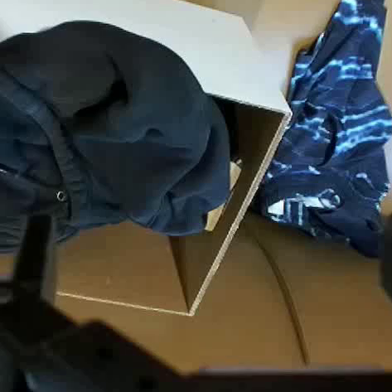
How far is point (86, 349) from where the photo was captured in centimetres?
9.1

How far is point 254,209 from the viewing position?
1.09m

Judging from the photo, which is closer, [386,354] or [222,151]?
[222,151]

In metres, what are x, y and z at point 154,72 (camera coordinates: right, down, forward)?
(-0.036, -0.106, 0.516)

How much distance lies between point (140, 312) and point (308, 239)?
0.42 meters

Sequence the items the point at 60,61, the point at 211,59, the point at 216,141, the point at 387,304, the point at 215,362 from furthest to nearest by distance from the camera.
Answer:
the point at 387,304
the point at 215,362
the point at 211,59
the point at 216,141
the point at 60,61

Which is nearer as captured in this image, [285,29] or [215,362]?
[215,362]

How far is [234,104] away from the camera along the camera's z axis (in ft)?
2.39

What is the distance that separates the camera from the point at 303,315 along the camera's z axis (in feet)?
3.19

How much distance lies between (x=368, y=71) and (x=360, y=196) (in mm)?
225

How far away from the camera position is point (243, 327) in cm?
89.8

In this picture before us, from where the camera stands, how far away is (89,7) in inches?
27.13

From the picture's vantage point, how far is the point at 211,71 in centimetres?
64.7

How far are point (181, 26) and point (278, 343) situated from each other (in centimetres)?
47.0

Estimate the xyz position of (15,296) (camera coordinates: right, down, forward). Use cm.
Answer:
(-3.4, 1.9, 11.2)

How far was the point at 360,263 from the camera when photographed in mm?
1142

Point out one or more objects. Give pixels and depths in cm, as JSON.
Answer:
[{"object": "blue patterned cloth", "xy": [333, 136], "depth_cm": 101.3}]

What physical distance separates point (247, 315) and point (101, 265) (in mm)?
235
